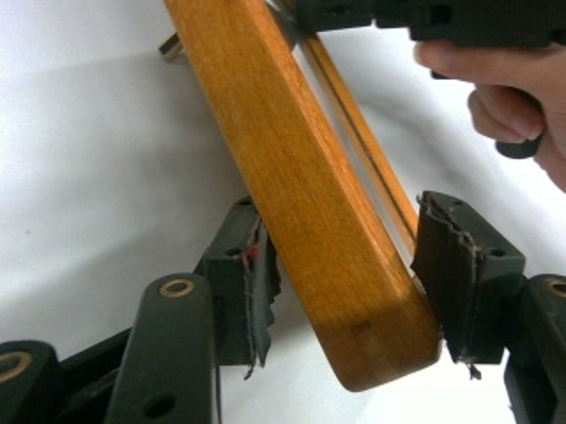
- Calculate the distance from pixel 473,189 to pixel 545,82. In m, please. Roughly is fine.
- 0.11 m
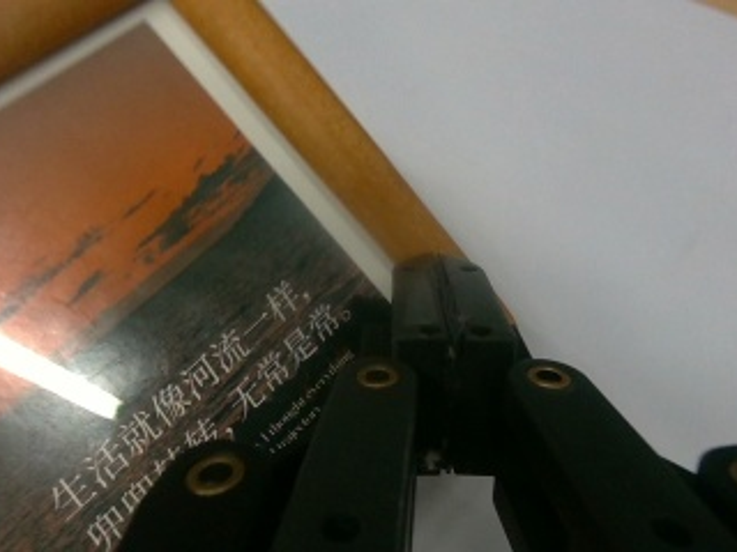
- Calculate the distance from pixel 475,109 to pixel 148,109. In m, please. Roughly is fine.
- 0.12 m
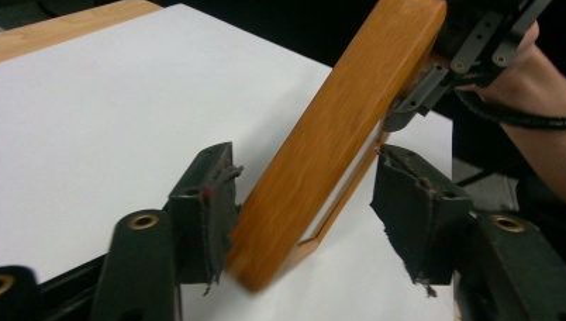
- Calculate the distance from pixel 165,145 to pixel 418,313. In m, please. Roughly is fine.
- 0.26 m
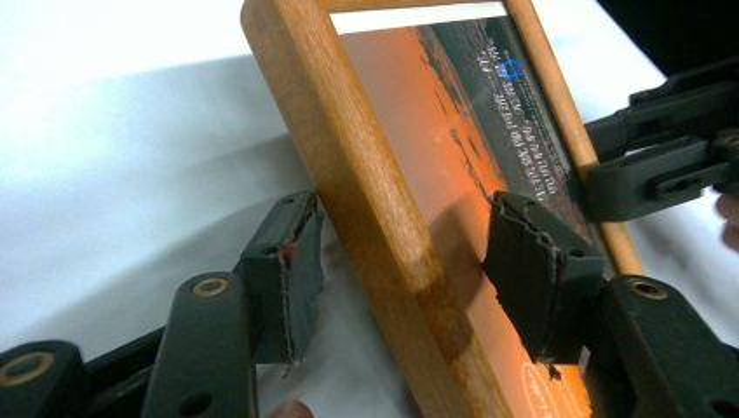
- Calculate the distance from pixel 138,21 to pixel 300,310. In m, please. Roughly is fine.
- 0.13 m
